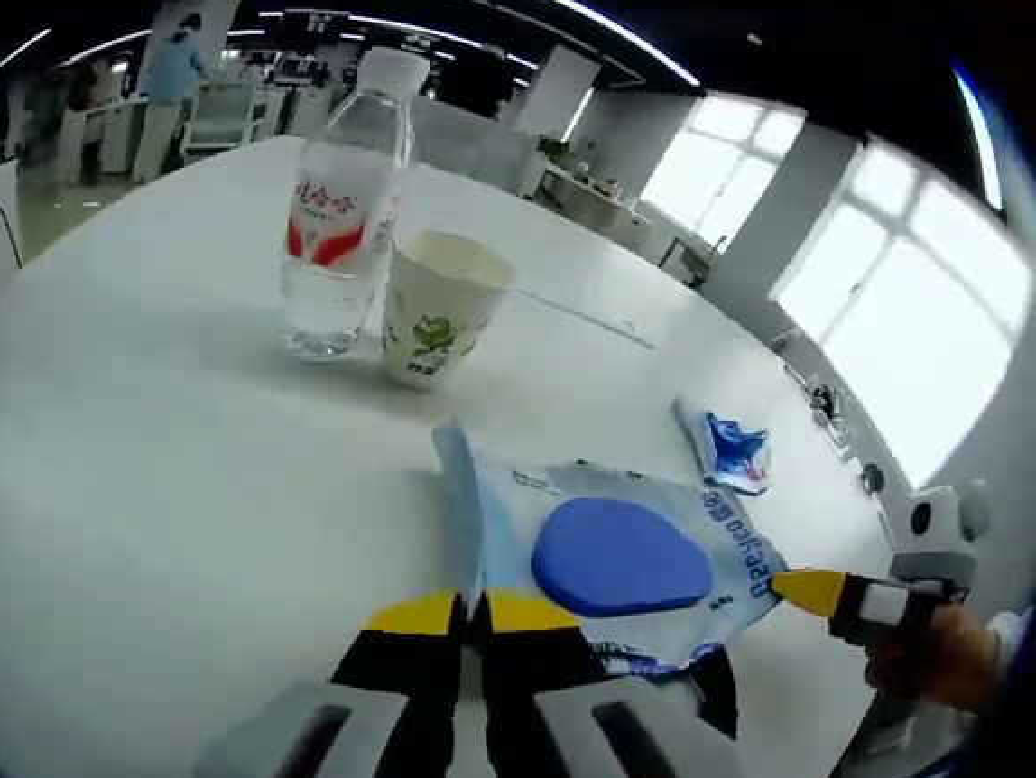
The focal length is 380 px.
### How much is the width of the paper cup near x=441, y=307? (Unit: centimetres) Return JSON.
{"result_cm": 5.6}

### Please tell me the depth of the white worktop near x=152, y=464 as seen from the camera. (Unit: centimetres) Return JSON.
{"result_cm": 13.2}

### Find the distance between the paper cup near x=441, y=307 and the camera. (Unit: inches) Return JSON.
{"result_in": 7.3}

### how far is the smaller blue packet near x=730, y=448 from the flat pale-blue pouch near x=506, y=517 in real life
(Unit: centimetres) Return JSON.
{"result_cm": 29.5}

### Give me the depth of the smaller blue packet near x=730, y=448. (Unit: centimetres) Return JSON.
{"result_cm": 32.5}

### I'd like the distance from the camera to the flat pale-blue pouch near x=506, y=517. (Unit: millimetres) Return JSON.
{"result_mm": 170}

